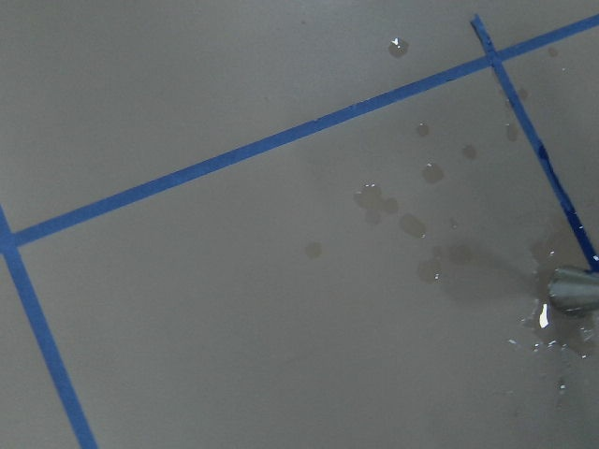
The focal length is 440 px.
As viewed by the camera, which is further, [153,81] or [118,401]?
[153,81]

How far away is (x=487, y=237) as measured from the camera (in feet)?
1.115

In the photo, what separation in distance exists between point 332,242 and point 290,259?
0.112ft

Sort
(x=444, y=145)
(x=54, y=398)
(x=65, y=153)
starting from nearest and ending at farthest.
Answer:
(x=54, y=398) → (x=65, y=153) → (x=444, y=145)

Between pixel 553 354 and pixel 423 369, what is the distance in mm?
104

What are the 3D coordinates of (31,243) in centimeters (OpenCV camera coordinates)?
(-18.8, 1.2, 30.4)

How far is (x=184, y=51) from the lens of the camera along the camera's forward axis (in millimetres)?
333

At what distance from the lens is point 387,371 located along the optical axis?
31.9 centimetres

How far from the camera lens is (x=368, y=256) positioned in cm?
32.8

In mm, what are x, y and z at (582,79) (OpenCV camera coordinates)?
(240, -125, 367)

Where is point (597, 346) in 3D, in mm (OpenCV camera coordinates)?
(232, 93, 337)

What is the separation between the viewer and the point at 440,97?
0.351m

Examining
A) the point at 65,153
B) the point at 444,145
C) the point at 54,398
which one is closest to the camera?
the point at 54,398

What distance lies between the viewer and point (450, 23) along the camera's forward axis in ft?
1.182

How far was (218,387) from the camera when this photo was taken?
1.002 feet

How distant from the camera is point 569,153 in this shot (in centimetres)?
35.6

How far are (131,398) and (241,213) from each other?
149 millimetres

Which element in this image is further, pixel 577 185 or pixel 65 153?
pixel 577 185

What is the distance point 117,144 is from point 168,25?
0.332 feet

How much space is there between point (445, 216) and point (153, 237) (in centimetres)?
22.1

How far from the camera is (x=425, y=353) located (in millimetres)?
323

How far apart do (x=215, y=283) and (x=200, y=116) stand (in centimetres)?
12.6

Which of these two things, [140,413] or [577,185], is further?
[577,185]
